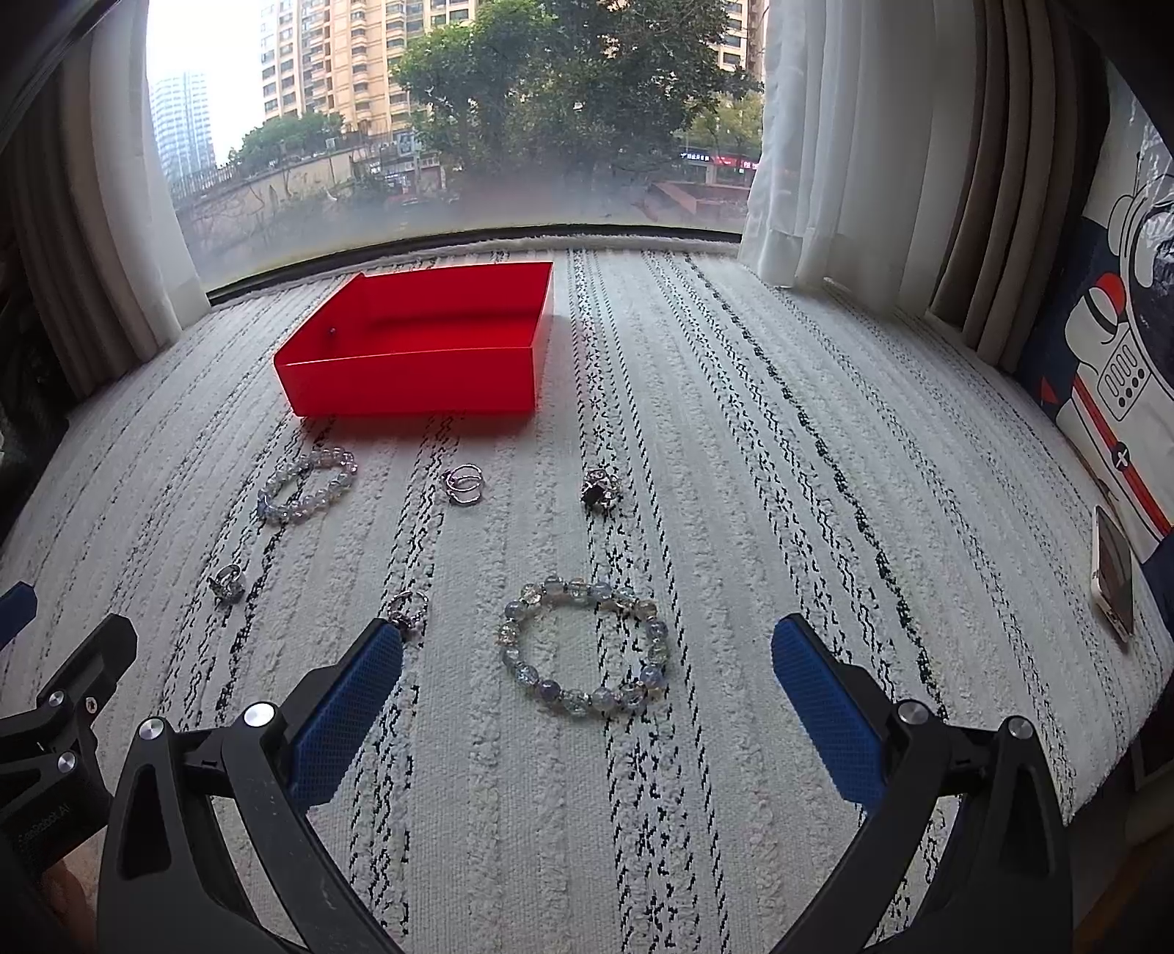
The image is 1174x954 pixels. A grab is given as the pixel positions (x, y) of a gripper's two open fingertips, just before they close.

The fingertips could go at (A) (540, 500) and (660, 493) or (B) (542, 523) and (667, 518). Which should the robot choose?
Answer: A

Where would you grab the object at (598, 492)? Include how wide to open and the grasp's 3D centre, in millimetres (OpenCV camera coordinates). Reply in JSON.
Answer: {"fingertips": [[596, 477], [607, 518]], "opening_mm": 31, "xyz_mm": [10, 5, 253]}

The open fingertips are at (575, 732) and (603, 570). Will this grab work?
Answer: Yes

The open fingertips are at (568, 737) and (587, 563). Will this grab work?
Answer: Yes

